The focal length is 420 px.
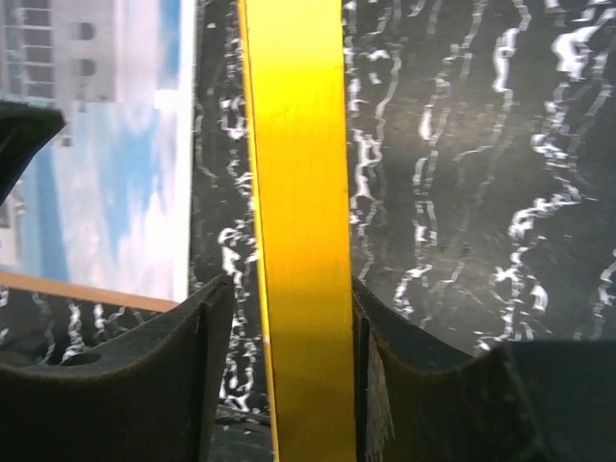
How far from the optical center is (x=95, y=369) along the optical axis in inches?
2.55

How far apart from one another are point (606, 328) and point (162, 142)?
47.1 centimetres

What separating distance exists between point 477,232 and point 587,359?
0.386 metres

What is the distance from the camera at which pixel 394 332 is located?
0.298 feet

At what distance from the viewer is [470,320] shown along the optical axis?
0.411 metres

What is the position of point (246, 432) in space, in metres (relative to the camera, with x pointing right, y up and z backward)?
(-0.072, -0.238, -0.488)

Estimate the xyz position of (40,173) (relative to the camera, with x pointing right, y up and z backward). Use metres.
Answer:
(-0.302, 0.065, -0.466)

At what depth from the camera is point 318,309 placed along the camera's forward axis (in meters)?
0.099

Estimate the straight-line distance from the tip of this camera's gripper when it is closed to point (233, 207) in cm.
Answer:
29.7

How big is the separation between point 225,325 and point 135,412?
3.09 inches

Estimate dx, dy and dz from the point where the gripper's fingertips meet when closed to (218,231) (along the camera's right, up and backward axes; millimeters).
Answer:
(-86, 19, -294)

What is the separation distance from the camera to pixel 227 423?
49.1cm

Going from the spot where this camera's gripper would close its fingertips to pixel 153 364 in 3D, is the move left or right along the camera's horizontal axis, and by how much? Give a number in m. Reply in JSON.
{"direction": "left", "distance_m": 0.019}

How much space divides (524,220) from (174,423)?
0.377 metres

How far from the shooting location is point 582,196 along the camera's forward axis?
37.0cm

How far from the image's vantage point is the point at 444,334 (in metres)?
0.419

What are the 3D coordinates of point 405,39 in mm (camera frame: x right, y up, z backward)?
(87, 171, -373)

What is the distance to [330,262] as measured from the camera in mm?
97

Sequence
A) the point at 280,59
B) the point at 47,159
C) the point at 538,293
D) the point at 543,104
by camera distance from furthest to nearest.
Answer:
the point at 47,159, the point at 538,293, the point at 543,104, the point at 280,59

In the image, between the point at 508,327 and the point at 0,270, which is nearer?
the point at 508,327

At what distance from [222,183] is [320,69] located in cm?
35.6

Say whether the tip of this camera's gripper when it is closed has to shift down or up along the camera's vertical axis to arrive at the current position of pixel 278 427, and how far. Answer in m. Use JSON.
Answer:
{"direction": "down", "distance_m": 0.030}

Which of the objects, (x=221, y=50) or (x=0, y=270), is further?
(x=0, y=270)

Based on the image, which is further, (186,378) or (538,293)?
(538,293)

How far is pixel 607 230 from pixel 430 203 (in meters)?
0.156

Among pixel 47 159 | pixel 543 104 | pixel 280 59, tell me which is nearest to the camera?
pixel 280 59

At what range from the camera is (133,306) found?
47.8cm
